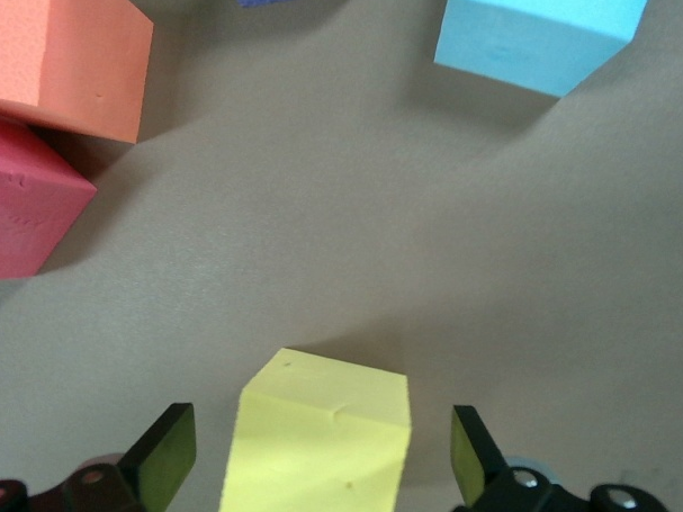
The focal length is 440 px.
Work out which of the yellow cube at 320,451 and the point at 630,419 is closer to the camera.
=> The yellow cube at 320,451.
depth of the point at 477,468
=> About 0.117m.
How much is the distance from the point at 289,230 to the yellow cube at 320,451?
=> About 0.103m.
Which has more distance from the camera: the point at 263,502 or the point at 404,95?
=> The point at 404,95.
